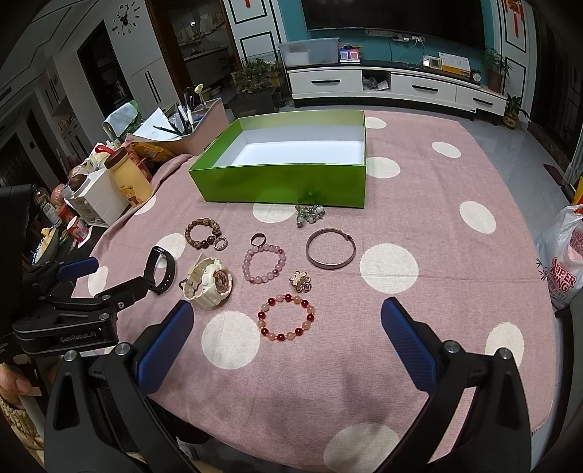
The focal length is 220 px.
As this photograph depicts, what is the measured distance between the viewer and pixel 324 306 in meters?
0.233

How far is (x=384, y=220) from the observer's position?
28.8 cm

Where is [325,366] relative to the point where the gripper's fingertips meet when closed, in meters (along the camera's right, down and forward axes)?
(0.035, 0.091, 0.062)

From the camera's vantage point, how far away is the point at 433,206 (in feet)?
0.941

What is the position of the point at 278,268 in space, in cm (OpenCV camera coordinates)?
(-1.1, 3.9, 27.1)

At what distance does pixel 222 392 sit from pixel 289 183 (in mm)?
275

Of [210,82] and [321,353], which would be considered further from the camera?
[210,82]

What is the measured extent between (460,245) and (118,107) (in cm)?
457.8

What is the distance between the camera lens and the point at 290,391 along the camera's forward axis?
7.12 inches

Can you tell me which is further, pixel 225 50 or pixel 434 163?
pixel 225 50

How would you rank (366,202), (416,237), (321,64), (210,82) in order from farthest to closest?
1. (210,82)
2. (321,64)
3. (366,202)
4. (416,237)

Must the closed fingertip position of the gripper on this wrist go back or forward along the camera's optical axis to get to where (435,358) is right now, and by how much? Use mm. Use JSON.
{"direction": "back", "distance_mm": 70}

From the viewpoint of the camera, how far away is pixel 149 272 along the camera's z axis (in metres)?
0.296

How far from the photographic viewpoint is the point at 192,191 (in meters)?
0.425

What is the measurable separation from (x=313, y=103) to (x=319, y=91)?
0.138 m

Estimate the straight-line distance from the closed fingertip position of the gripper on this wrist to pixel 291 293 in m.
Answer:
0.124

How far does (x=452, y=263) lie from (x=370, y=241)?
115mm

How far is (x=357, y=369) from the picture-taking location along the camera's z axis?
0.183 metres

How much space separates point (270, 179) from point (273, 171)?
0.053ft

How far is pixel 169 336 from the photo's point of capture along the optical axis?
8.3 centimetres

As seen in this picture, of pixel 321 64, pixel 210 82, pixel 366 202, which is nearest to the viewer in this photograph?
pixel 366 202

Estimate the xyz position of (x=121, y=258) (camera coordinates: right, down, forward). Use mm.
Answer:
(-321, 43, 345)

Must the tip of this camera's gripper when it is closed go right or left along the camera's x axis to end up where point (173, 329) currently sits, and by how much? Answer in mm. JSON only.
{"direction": "left", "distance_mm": 54}

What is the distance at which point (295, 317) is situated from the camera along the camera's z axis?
23.0 cm

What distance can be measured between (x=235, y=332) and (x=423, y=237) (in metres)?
0.263

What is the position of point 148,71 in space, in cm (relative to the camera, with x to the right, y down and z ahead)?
(-172.5, -204.1, 178.0)

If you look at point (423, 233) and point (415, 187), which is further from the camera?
point (415, 187)
